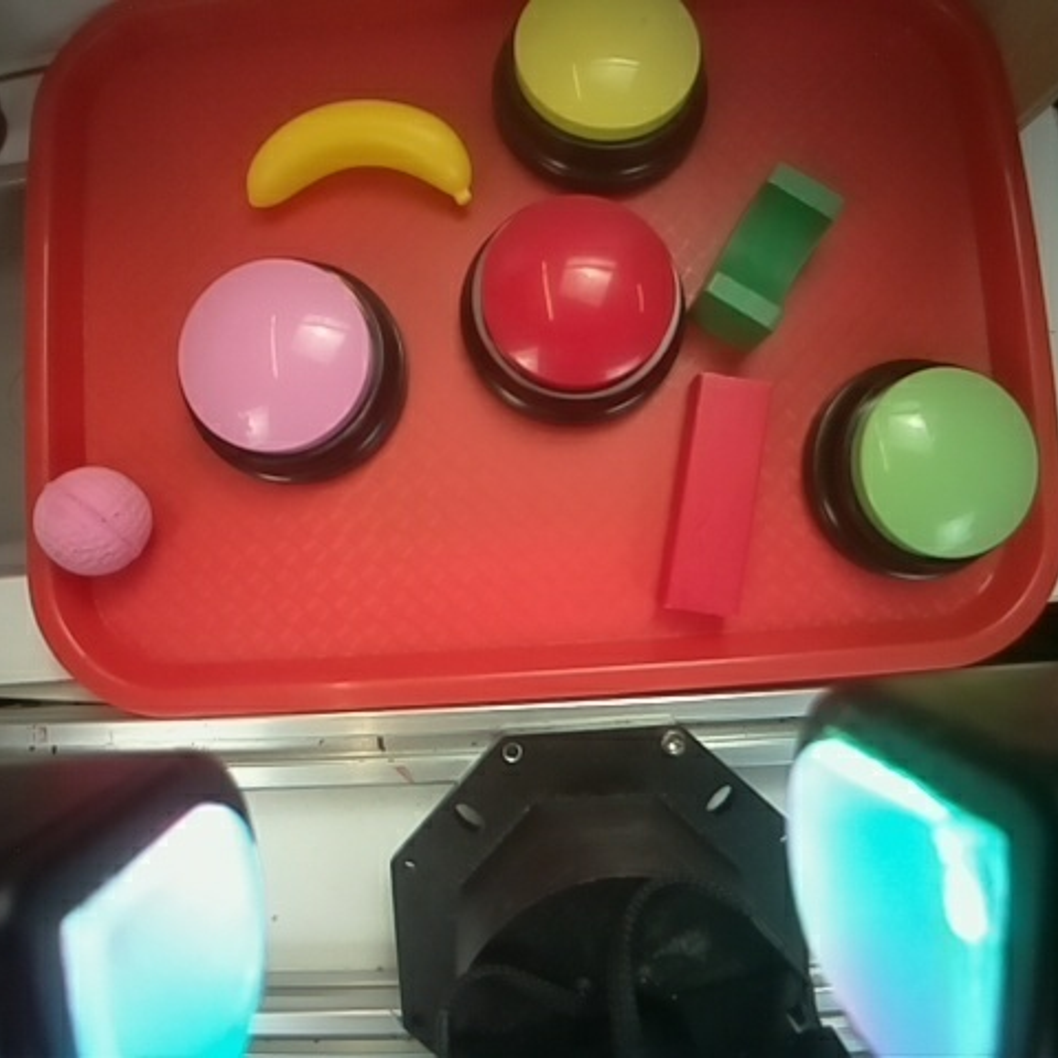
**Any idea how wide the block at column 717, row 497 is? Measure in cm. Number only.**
3.1

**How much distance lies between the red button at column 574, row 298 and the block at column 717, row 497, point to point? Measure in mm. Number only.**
92

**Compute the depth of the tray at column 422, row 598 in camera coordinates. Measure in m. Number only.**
0.290

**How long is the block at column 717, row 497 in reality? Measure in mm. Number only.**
93

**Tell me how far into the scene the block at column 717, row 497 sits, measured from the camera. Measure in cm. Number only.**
28.0

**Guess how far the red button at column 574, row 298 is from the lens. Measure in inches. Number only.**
10.2

